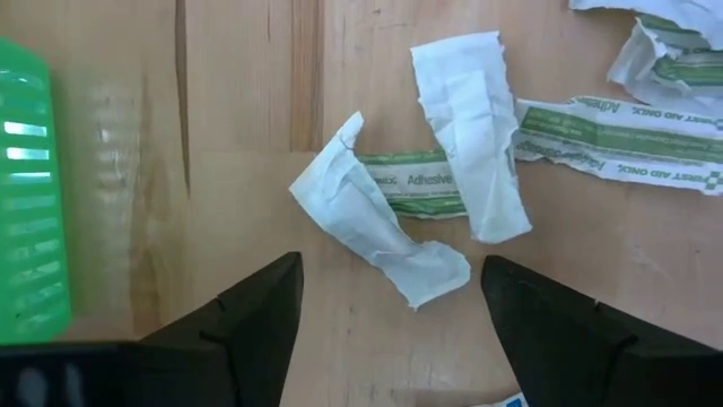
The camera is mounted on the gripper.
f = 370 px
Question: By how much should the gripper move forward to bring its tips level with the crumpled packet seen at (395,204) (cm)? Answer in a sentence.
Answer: In the gripper's forward direction, the gap from the tips to the crumpled packet seen at (395,204) measures 0.6 centimetres.

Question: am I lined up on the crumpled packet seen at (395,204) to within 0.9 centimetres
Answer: No.

